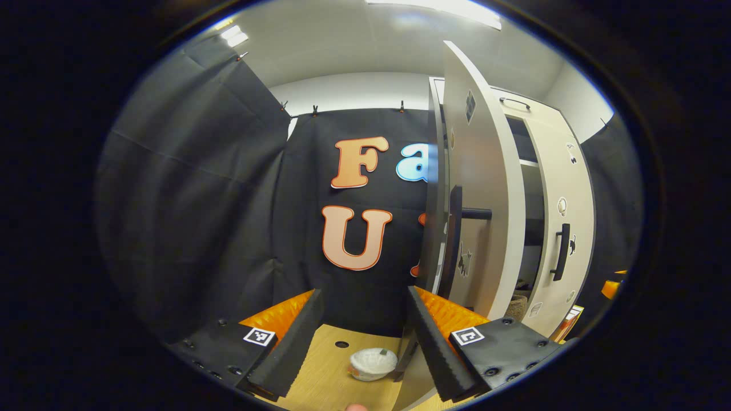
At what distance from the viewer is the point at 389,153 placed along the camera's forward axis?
2.782ft

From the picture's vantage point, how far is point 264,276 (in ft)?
2.273

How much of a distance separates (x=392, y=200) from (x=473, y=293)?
0.677 m

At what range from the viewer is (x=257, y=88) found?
0.600m

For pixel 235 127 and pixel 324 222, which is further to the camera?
pixel 324 222

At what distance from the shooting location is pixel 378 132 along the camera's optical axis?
0.911 m

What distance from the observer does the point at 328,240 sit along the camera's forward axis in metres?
0.842

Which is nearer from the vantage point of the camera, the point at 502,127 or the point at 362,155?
the point at 502,127

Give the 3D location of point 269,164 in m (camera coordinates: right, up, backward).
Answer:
(-0.477, 0.248, -0.799)

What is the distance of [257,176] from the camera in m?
0.723

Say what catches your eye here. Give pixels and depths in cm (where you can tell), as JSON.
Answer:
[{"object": "shoe cabinet", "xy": [516, 120]}, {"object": "brownish shoe", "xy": [516, 306]}, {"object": "wooden floor", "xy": [320, 377]}, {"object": "dark bar handle", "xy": [455, 240], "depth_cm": 13.2}]

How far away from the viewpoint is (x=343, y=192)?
875mm

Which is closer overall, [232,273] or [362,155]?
[232,273]

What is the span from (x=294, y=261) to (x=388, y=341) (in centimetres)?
66.9

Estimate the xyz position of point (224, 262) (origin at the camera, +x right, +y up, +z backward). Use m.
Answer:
(-0.537, -0.233, -0.515)

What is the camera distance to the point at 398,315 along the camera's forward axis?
2.378 feet

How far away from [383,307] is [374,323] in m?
0.131

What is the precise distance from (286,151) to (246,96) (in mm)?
441
